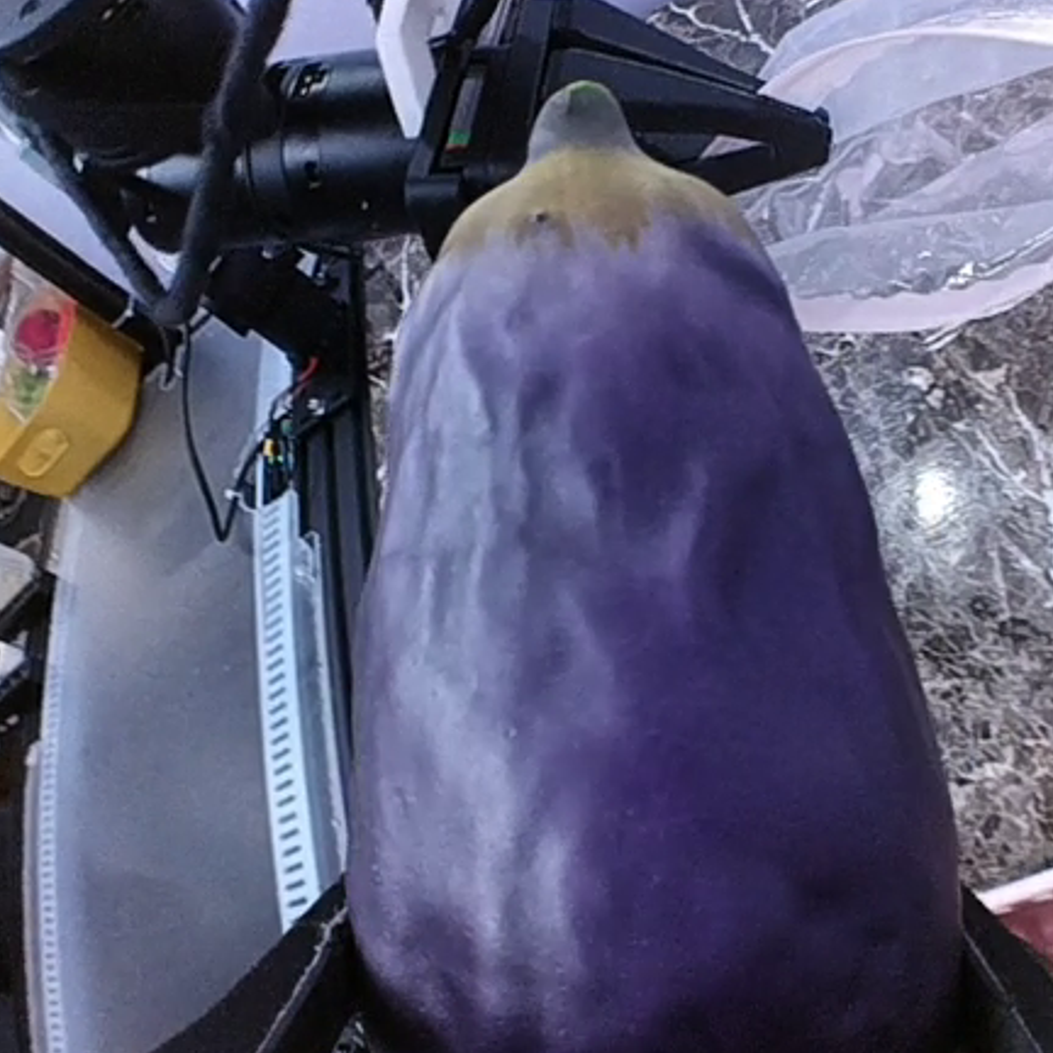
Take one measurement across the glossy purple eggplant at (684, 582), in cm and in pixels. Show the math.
Actual size ≈ 5.1 cm
Edges: (369, 582), (886, 582)
Size in pixels = 886 - 369 = 517 px
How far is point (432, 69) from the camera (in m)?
0.18
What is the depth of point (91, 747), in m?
0.60
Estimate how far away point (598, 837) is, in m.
0.06
